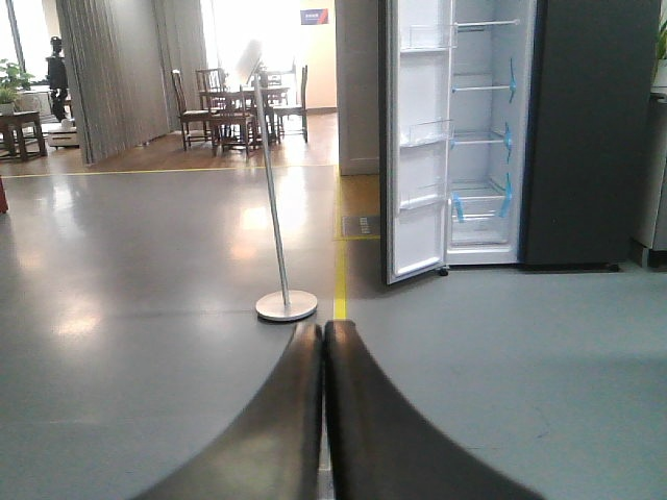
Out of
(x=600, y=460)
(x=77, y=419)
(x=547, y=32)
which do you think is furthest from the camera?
(x=547, y=32)

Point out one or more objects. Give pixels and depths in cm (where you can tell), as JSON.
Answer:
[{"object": "fridge", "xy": [590, 125], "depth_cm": 226.7}, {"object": "metal stand", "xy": [273, 199]}]

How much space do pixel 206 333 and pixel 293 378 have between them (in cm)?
208.4

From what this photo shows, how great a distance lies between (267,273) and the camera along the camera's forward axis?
2.66 metres

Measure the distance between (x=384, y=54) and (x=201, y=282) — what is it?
1.39m

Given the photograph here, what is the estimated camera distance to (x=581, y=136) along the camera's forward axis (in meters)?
2.28

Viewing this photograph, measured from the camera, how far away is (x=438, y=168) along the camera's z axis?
2313 millimetres

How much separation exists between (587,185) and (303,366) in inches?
101.03

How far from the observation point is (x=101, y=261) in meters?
2.99

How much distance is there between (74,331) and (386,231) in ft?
4.53

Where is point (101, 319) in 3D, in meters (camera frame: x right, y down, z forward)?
(-0.960, 0.398, 2.279)

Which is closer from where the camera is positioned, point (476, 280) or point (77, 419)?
point (77, 419)

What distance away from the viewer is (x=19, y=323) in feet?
7.54

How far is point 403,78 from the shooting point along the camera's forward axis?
6.830ft

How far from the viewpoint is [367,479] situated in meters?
0.06

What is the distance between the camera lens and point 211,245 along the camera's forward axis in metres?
3.16

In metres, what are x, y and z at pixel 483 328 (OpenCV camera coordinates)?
(0.620, 0.385, 1.991)

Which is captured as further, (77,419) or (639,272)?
(639,272)
